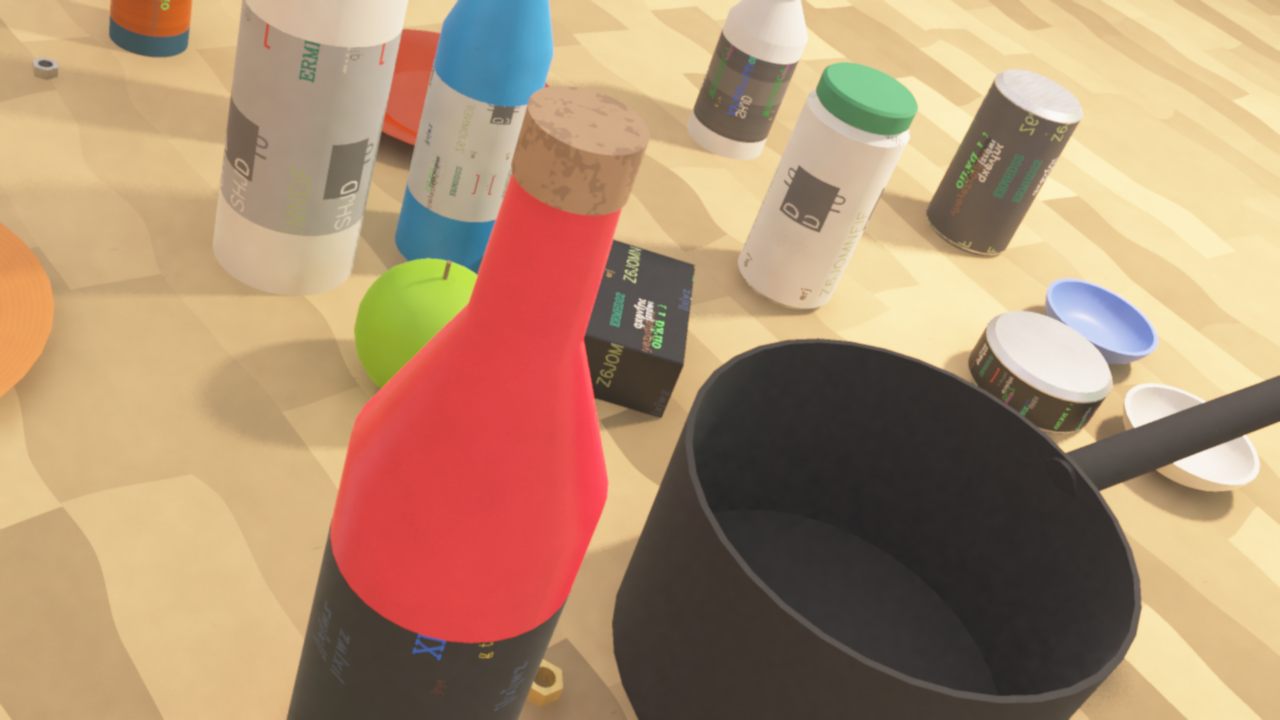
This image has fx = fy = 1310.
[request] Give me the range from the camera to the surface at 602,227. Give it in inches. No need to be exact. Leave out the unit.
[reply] 12
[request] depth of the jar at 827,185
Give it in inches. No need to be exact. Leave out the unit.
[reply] 30
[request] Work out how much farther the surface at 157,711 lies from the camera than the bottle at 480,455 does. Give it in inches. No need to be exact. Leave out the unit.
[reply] 6
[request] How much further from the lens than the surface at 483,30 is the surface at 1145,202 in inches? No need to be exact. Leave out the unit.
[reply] 18
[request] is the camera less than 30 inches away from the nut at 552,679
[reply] yes
